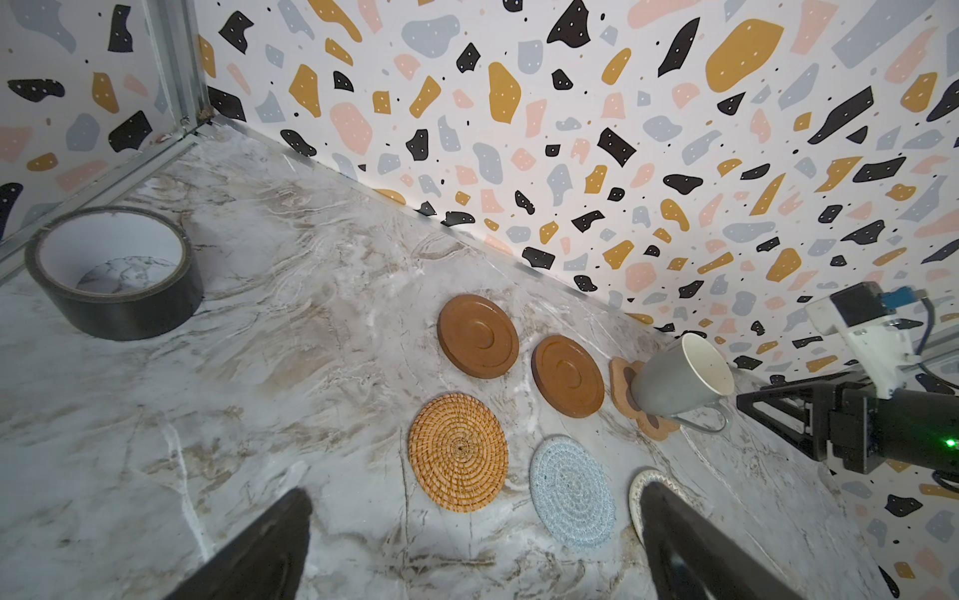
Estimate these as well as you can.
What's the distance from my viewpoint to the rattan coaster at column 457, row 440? 342 mm
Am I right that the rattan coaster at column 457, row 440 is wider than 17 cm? no
